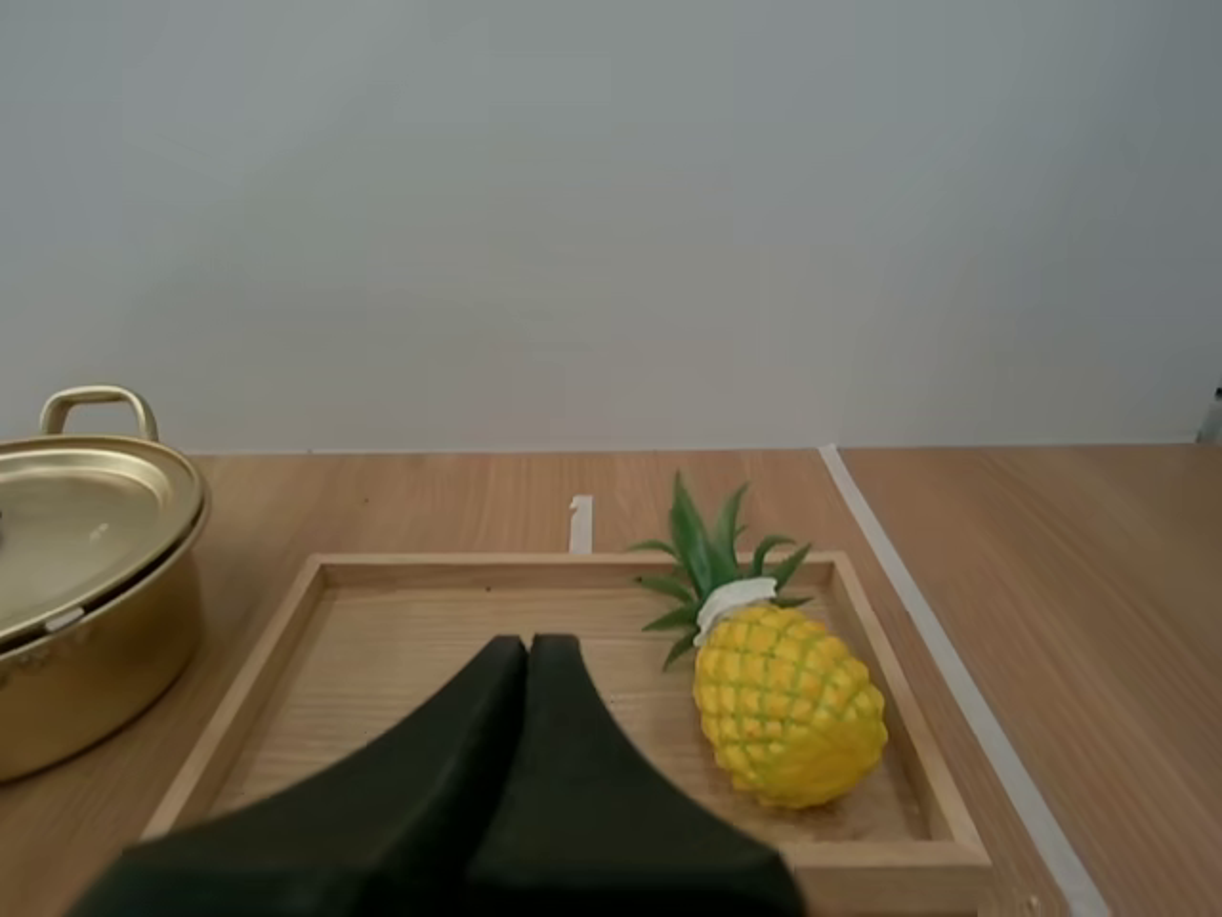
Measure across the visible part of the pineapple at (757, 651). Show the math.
Physical size ~ 13.2 cm
Endpoints: (676, 483), (830, 799)
Apparent size = sqrt((830 - 676)**2 + (799 - 483)**2) = 352 px
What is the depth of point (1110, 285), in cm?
45.8
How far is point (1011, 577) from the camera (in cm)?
38.5
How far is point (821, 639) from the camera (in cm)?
25.0
